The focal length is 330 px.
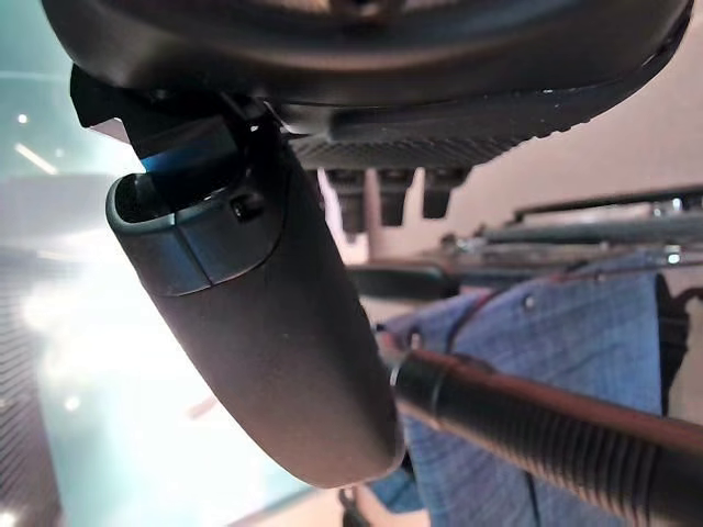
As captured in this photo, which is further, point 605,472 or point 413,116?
point 605,472

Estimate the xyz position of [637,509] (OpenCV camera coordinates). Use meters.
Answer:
(0.082, 0.067, 0.092)

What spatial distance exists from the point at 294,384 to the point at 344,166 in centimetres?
6.4

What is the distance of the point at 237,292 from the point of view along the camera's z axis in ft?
0.195

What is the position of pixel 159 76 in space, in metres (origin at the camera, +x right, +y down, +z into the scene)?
(-0.027, -0.028, 0.047)

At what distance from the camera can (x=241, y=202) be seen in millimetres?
56

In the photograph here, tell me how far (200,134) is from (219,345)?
3.8 centimetres

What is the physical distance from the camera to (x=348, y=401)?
0.073m

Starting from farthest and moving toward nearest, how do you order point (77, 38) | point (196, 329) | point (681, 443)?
point (681, 443), point (196, 329), point (77, 38)

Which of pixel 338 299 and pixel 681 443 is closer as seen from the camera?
pixel 338 299

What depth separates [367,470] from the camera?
0.270 ft

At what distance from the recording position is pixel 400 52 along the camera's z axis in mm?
45

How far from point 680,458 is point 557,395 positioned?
36 mm

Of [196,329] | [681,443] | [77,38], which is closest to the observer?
[77,38]

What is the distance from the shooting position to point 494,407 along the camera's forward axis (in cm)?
12.8

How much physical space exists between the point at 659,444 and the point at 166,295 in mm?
136

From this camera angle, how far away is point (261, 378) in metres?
0.069

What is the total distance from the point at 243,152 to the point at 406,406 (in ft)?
0.458

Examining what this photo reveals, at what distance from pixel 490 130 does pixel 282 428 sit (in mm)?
76

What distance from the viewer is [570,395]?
121 millimetres

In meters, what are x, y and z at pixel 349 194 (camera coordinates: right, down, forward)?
(0.000, -0.041, 0.172)

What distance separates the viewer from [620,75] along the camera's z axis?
0.170 ft
